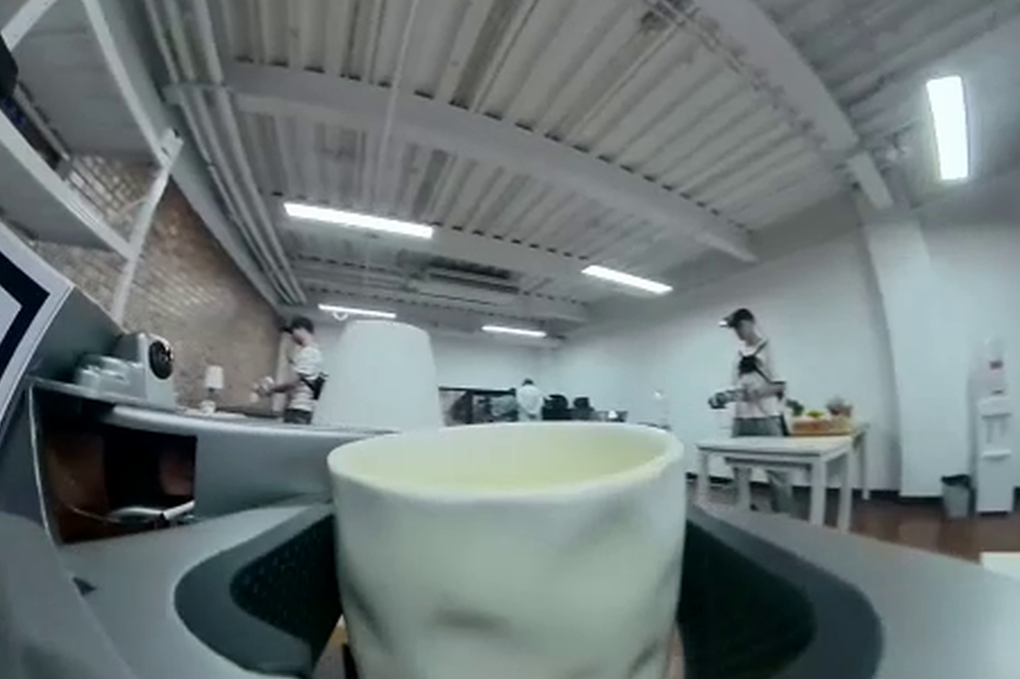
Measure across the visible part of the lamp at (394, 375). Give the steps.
True span ≈ 15.9 cm
Opposite edges: (328, 375), (435, 375)
Span in pixels = 435 − 328 = 107 px
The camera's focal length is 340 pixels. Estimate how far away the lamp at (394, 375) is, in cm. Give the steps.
Depth = focal length × true span ÷ span in pixels = 340 × 15.9 ÷ 107 = 50.5 cm
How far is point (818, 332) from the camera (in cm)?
261.4
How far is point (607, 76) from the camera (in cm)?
172.9
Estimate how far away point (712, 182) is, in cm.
258.2
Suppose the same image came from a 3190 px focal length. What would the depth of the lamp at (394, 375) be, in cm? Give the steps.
Depth = focal length × true span ÷ span in pixels = 3190 × 15.9 ÷ 107 = 474.0 cm
